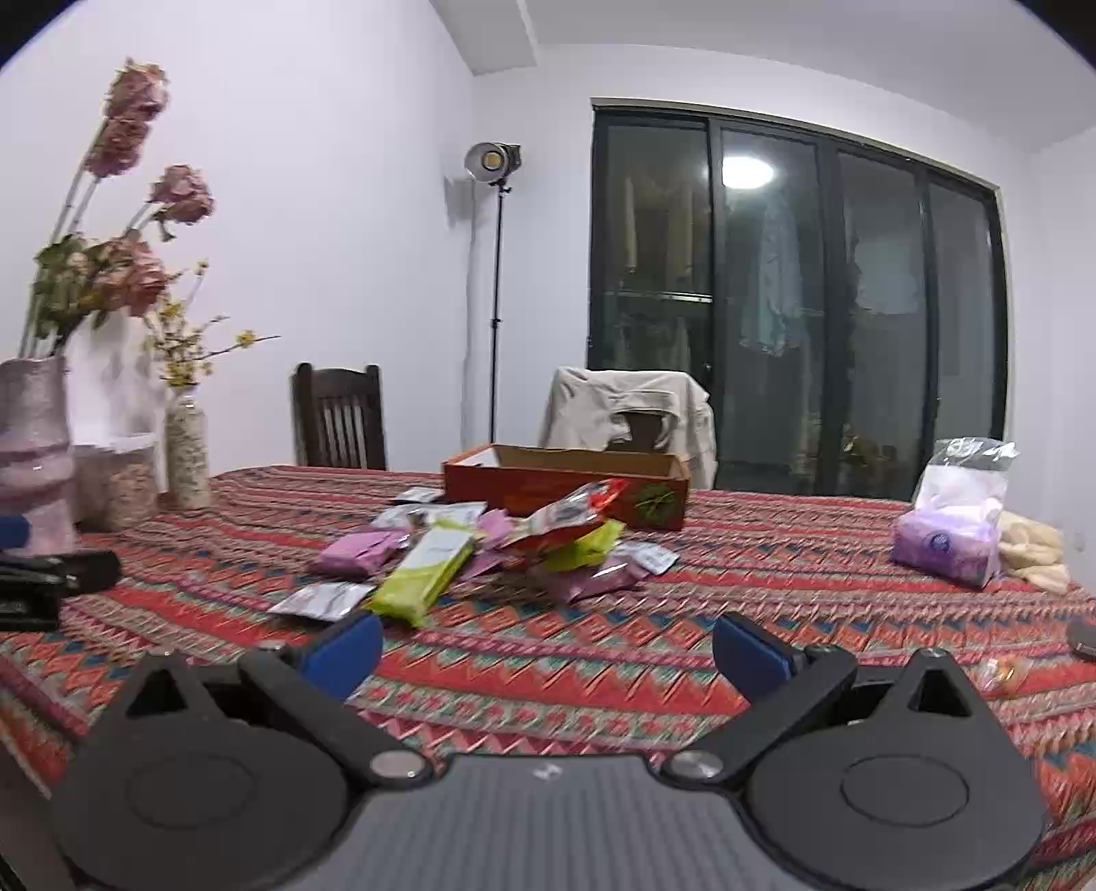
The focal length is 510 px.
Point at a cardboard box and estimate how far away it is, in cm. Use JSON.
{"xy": [515, 478], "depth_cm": 65.6}
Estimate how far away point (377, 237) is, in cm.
134.8
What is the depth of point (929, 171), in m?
1.70
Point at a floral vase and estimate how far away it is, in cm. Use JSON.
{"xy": [184, 422], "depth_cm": 60.1}
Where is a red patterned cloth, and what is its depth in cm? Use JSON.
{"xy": [500, 672], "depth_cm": 31.0}
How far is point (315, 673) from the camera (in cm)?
9.4
